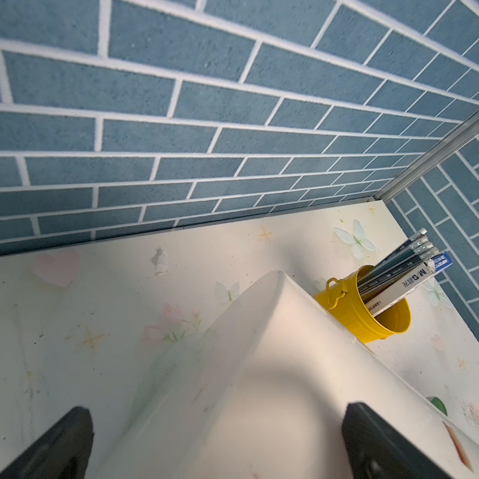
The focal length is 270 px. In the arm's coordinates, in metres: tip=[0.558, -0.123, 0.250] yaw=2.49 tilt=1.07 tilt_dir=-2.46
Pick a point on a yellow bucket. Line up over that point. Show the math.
Yellow bucket: pixel (339, 298)
Where the gripper would land: (218, 408)
Error right in the picture ≈ 0.251 m
Error up in the picture ≈ 0.142 m
Picture right, in the arm's axes = (cos(yaw), sin(yaw)) = (cos(2.49), sin(2.49)) = (-0.795, 0.606)
Picture up, in the arm's axes = (-sin(yaw), cos(yaw)) = (-0.606, -0.795)
Move = error right × picture right + error up × picture up = 0.251 × (-0.795, 0.606) + 0.142 × (-0.606, -0.795) = (-0.286, 0.039) m
New position = tip + move = (0.558, -0.123) + (-0.286, 0.039) = (0.272, -0.084) m
Distance to move = √((-0.286)² + 0.039²) = 0.289 m
Lined up before moving (within 0.02 m)? 0.289 ≥ 0.02, so no
